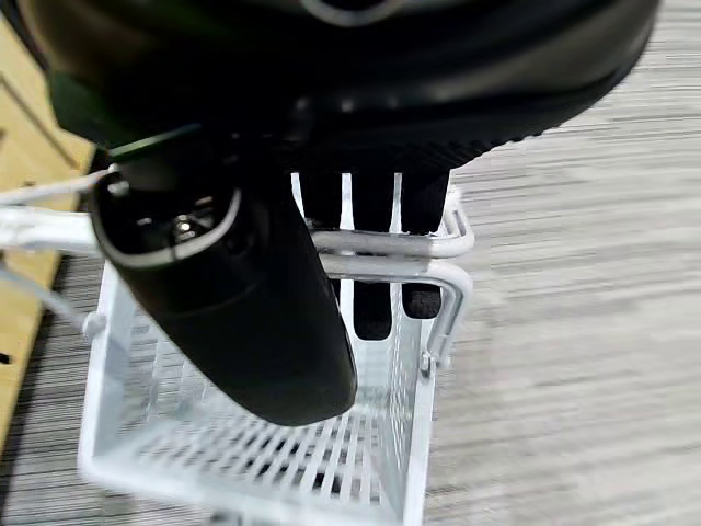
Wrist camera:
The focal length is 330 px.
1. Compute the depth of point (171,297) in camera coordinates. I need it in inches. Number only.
2.4
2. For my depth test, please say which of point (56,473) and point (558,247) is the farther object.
point (558,247)
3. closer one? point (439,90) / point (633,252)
point (439,90)
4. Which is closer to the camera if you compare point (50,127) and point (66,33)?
point (66,33)
